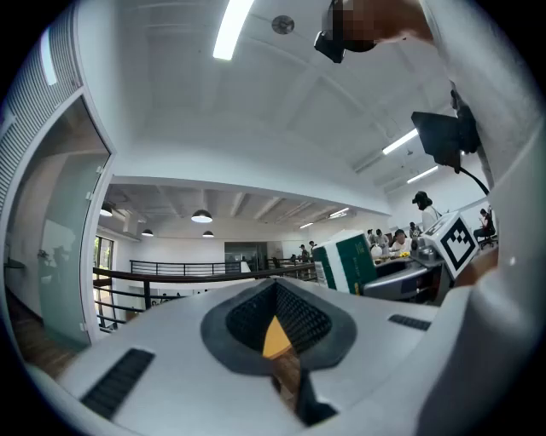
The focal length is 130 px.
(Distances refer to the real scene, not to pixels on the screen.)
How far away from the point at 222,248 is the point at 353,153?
608.4 centimetres

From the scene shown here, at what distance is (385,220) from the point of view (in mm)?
4270

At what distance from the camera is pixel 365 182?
3.25 m

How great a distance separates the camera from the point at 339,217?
18.949ft

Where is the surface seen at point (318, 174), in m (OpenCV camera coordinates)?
(0.834, -0.774, 2.243)

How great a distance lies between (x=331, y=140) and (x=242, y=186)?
2436mm

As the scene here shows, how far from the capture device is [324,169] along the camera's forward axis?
2.40m

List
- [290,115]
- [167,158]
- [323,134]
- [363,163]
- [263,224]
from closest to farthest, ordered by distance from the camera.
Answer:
1. [167,158]
2. [290,115]
3. [323,134]
4. [363,163]
5. [263,224]

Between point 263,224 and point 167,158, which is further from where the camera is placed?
point 263,224

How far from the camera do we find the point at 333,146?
2721 millimetres

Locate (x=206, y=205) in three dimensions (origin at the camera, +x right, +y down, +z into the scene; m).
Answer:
(-2.580, -0.426, 4.591)

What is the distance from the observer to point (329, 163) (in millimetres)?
2606

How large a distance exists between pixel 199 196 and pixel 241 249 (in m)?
3.13

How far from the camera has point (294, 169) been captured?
6.560 feet

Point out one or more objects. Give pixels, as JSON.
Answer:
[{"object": "packet", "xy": [345, 261]}]

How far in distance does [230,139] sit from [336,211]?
5084 mm

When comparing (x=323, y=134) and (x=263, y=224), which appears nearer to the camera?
(x=323, y=134)

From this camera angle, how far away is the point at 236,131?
1771 millimetres
